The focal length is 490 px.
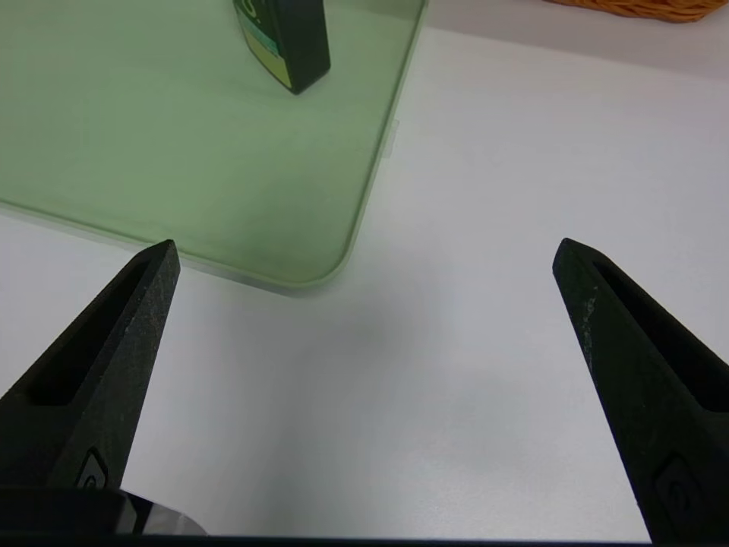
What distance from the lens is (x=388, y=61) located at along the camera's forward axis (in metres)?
0.36

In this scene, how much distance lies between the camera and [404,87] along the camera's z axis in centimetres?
35.5

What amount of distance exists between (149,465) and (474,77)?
0.34 metres

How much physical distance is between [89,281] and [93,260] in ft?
0.05

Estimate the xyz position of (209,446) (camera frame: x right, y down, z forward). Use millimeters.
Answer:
(-93, 104, 287)

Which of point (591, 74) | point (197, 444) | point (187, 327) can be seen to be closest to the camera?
point (197, 444)

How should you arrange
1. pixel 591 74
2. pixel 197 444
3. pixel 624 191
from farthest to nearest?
pixel 591 74, pixel 624 191, pixel 197 444

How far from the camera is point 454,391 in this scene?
295 millimetres

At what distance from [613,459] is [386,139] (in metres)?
0.24

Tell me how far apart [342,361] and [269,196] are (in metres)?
0.12

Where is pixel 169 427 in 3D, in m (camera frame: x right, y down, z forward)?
(-0.119, 0.094, 0.290)

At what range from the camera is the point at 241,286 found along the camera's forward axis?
31.5 centimetres

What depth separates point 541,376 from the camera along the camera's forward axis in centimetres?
29.7

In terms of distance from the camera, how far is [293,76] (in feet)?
1.09

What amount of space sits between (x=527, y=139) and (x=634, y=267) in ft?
0.35

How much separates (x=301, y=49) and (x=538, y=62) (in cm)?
16.9

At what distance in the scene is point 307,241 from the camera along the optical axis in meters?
0.32

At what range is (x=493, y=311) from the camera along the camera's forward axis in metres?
0.31

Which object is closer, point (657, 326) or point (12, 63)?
point (657, 326)

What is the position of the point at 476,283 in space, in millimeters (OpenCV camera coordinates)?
(69, 6, 313)

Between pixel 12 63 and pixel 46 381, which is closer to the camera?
pixel 46 381

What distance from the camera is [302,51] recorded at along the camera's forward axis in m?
0.32

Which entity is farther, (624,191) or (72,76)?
(72,76)
